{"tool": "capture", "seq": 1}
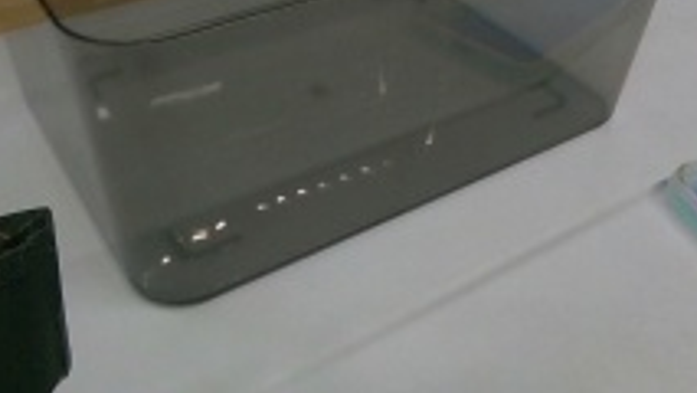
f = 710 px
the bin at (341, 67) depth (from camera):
0.202 m
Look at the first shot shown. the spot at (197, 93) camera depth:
0.180 m
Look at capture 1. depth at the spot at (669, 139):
0.308 m
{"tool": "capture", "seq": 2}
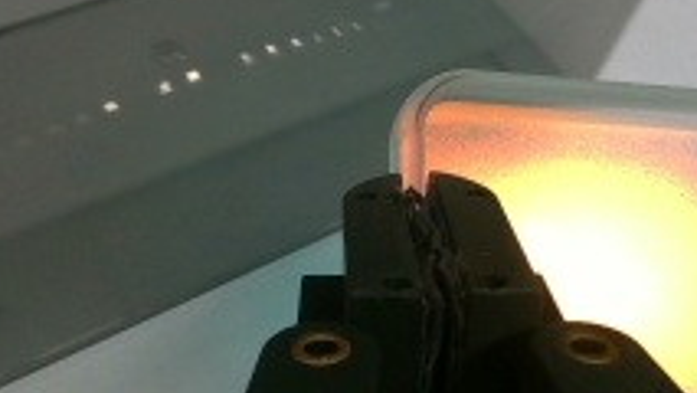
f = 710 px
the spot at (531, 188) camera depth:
0.154 m
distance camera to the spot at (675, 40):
0.251 m
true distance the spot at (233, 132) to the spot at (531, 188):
0.087 m
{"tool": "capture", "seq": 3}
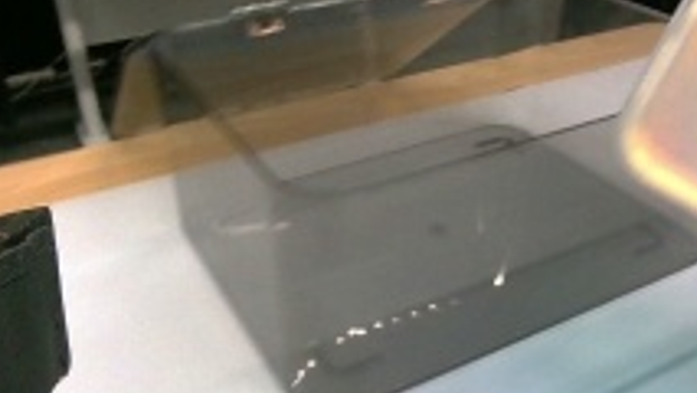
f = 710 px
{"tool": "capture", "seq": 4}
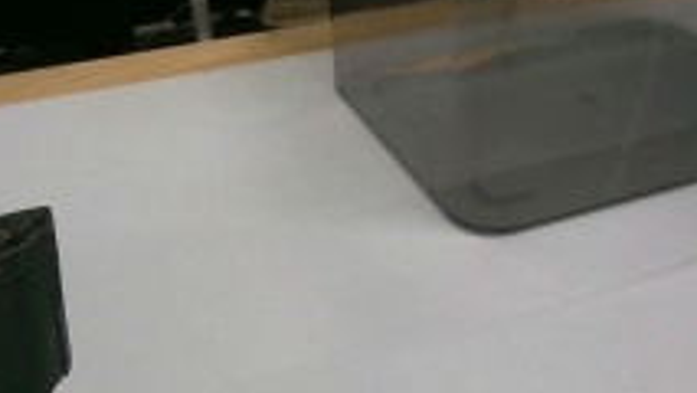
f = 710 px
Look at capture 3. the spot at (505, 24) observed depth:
0.423 m
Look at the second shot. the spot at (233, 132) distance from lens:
0.200 m
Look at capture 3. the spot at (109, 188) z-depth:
0.418 m
